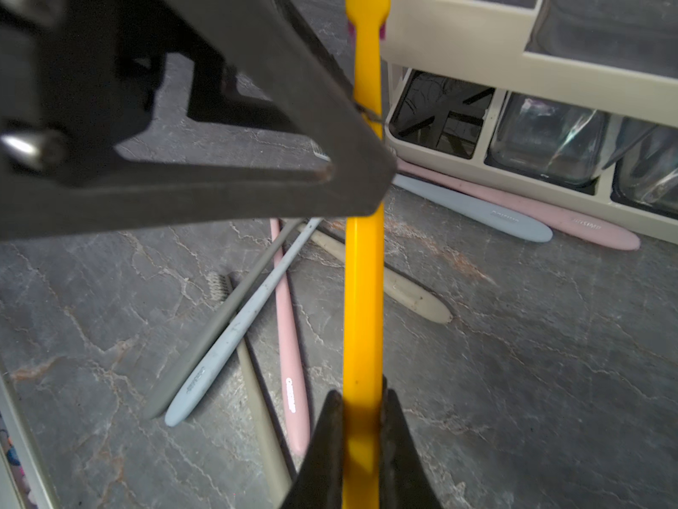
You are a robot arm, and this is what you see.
Find the distance between pixel column 369, row 326 and the camera. [mm] Spell it out. Eighty-one millimetres
Find the distance between the yellow toothbrush near column 363, row 287 and the camera. [mm] Spell it out. Eighty-five millimetres
Find the distance between pixel column 603, row 402 and the camera. [mm] Spell it out. One hundred fifty-six millimetres
Find the distance between pixel column 605, row 458 and the camera. [mm] Spell it out. One hundred fifty millimetres
Find the distance between pixel column 621, row 335 and the camera. [mm] Spell it out. One hundred sixty-two millimetres
Find the distance between pixel column 37, row 423 and the camera. [mm] Spell it out. Two hundred twenty-eight millimetres
